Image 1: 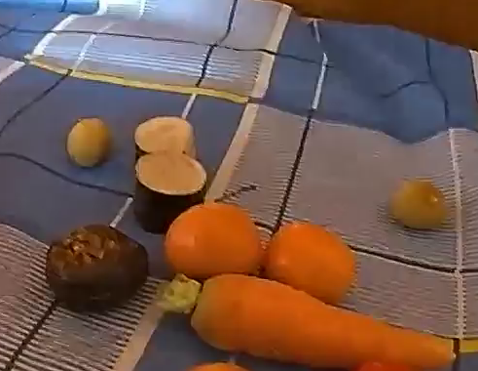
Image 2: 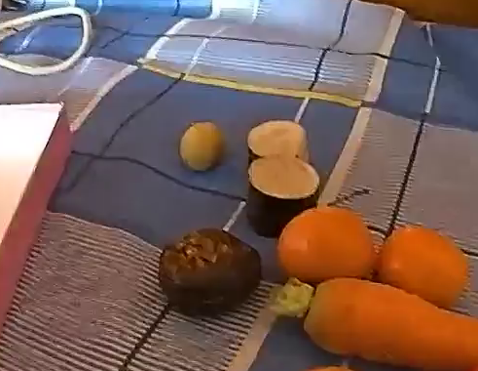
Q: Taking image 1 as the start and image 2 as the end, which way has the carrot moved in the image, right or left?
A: Right.
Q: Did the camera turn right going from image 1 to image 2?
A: No.
